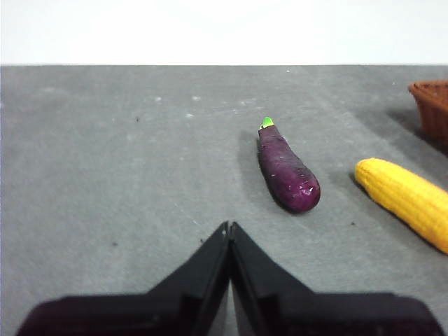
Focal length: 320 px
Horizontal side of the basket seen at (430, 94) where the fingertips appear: left
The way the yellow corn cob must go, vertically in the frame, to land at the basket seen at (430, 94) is up.
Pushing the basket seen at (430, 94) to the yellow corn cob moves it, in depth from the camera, closer
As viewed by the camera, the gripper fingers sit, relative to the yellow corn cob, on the left.
